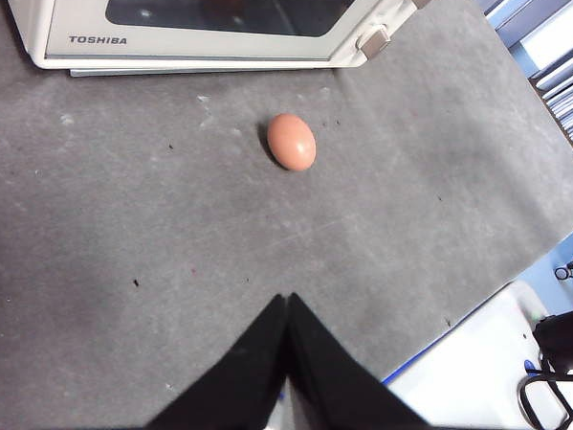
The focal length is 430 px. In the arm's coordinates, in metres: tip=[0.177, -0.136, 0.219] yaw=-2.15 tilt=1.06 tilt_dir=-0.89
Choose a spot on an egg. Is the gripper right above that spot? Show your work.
Egg: at (292, 142)
Going straight down, the gripper lands at: (130, 420)
Offset right in the picture ≈ 0.094 m
Offset up in the picture ≈ 0.240 m
Picture right, in the arm's axes = (cos(yaw), sin(yaw)) = (cos(-2.15), sin(-2.15)) = (-0.547, -0.837)
Picture up, in the arm's axes = (-sin(yaw), cos(yaw)) = (0.837, -0.547)
Move = offset right * picture right + offset up * picture up = 0.094 * (-0.547, -0.837) + 0.240 * (0.837, -0.547) = (0.149, -0.210) m
Target = tip + move = (0.177, -0.136) + (0.149, -0.210) = (0.326, -0.346) m
Distance to move = sqrt(0.149^2 + (-0.210)^2) = 0.257 m
Lined up (within 0.02 m)? 0.257 >= 0.02, so no
